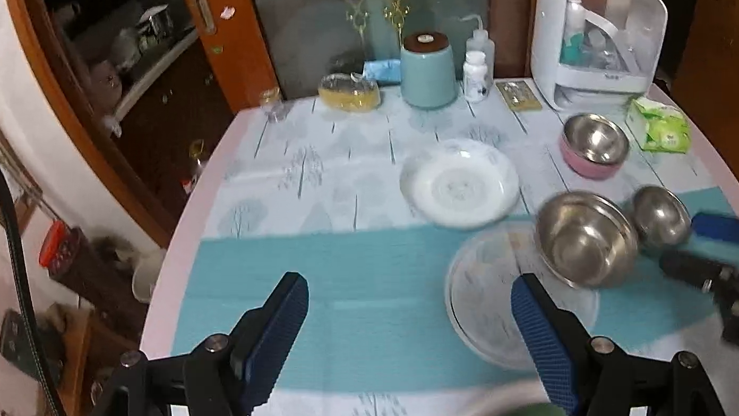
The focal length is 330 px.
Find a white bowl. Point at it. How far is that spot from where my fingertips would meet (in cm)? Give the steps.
Where the fingertips would meet: pixel (405, 278), depth ≈ 13.1 cm
White bowl: pixel (462, 184), depth ≈ 50.3 cm
Forward = object depth − fingertip depth = 50.3 − 13.1 = 37.2 cm
Right of the fingertips ≈ 8.8 cm
Down from the fingertips ≈ -4.8 cm
Total distance = √(forward² + right² + down²) = √(37.2² + 8.8² + (-4.8)²) = 38.5 cm
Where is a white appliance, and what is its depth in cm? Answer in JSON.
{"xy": [613, 69], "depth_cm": 50.3}
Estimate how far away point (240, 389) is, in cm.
6.2
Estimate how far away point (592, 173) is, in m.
0.46
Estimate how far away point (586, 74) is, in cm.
51.4
